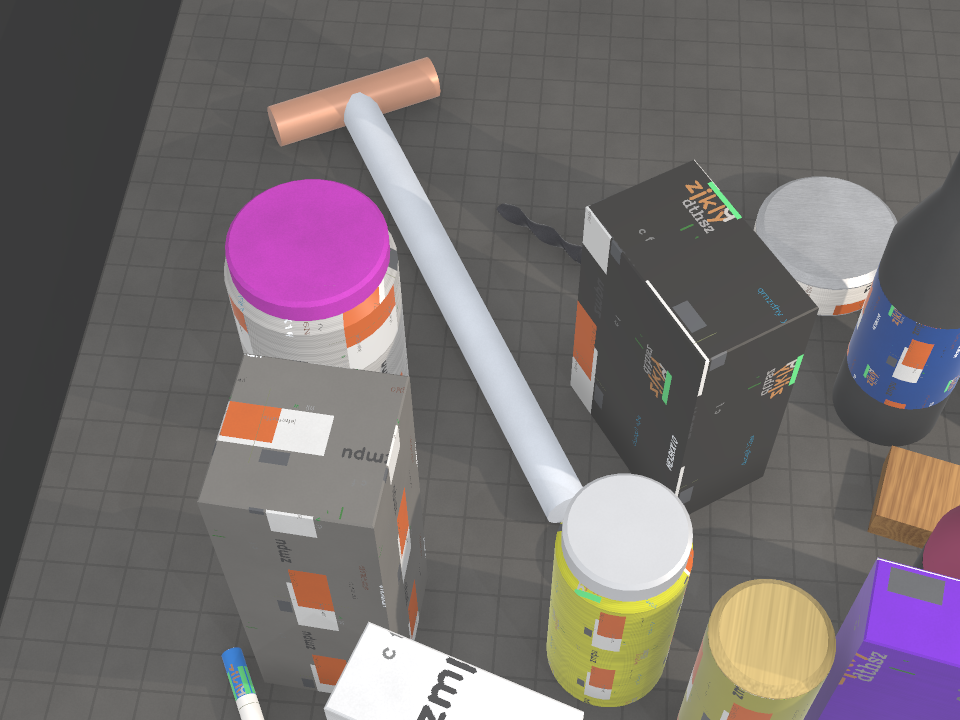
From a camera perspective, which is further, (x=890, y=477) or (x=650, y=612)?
(x=890, y=477)

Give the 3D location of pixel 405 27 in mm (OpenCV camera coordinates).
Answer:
(-52, -230, 971)

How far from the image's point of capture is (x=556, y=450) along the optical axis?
0.757 meters

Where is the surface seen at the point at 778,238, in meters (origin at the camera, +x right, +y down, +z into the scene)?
(0.175, -0.071, 0.821)

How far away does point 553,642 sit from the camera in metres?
0.678

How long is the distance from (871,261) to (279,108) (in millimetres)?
378

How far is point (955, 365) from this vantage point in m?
0.720

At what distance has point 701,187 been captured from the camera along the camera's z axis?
0.679 metres

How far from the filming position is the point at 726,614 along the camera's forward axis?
0.586 m

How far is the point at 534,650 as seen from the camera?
0.719 metres

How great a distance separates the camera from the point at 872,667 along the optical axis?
22.23 inches

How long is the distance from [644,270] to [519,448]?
0.152 meters

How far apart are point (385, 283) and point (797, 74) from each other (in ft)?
1.294

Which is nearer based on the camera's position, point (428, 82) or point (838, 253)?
point (838, 253)

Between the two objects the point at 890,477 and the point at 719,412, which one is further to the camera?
the point at 890,477

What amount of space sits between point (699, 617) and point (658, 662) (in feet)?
0.218

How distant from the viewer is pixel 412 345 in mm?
824
